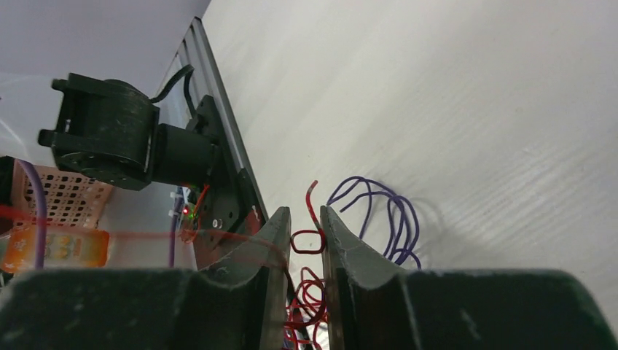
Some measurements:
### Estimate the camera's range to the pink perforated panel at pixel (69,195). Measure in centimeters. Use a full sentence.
The range from the camera to the pink perforated panel at pixel (69,195) is 65.3cm.

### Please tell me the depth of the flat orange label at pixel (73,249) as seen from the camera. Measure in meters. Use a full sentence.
The flat orange label at pixel (73,249) is at a depth of 0.567m.

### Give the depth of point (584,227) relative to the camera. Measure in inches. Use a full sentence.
Point (584,227) appears at a camera distance of 4.9in.

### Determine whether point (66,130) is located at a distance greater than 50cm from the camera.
no

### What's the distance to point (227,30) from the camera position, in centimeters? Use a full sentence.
Measured from the camera, point (227,30) is 42.1cm away.

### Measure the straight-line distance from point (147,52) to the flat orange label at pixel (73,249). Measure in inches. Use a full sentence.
The Euclidean distance from point (147,52) to the flat orange label at pixel (73,249) measures 15.0in.

